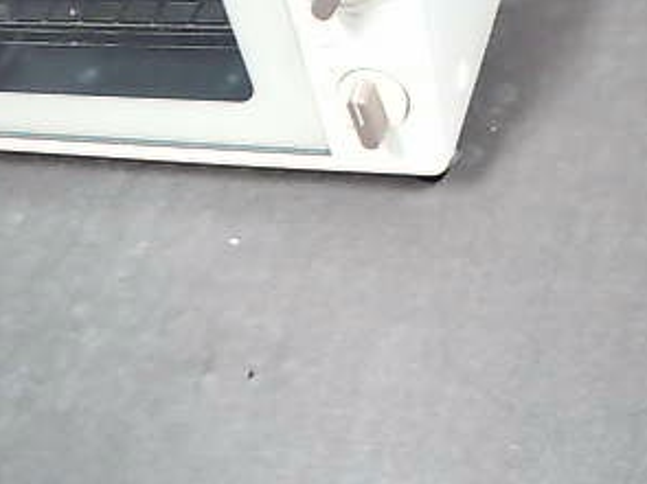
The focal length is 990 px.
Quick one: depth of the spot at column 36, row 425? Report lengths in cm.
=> About 50.8 centimetres
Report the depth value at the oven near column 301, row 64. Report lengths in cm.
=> About 49.8 centimetres
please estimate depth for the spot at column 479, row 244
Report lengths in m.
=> About 0.526 metres
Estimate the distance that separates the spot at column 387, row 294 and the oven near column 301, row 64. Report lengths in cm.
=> About 12.4 centimetres
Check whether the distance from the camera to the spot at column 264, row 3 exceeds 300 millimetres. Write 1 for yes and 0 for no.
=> 1
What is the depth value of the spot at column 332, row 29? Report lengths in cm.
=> About 47.2 centimetres
